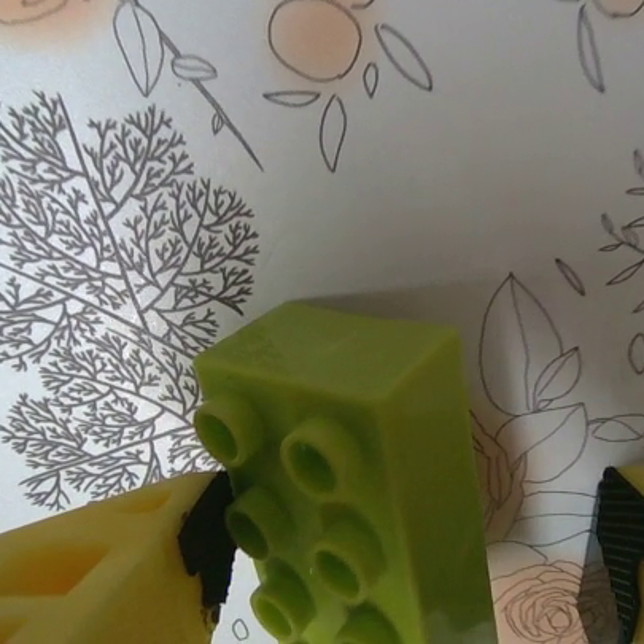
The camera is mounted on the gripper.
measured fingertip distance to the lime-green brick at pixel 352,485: 2 cm
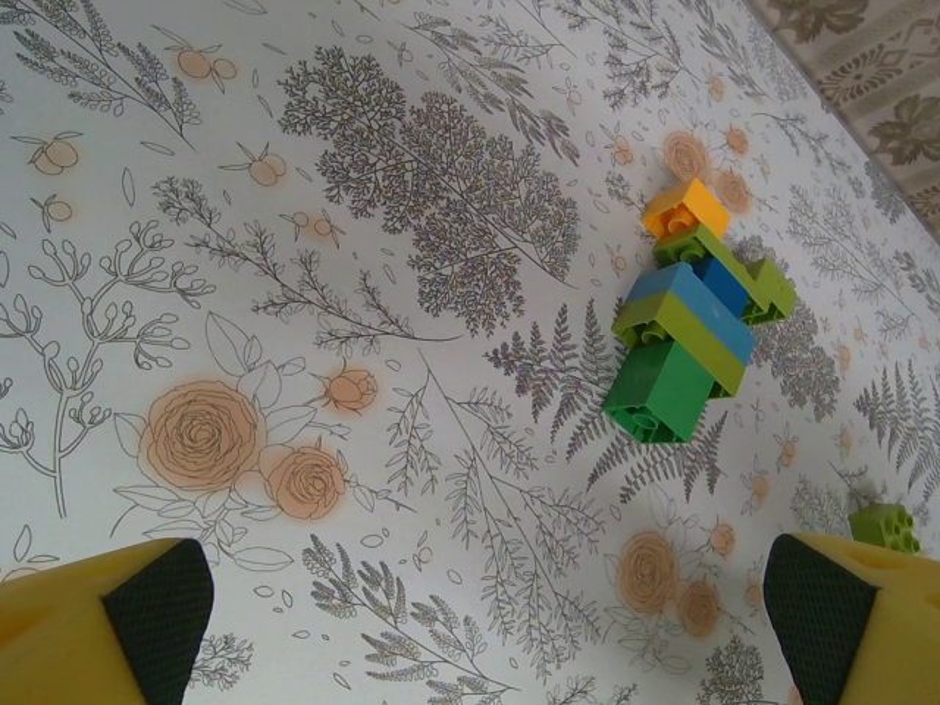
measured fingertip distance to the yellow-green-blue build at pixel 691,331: 22 cm
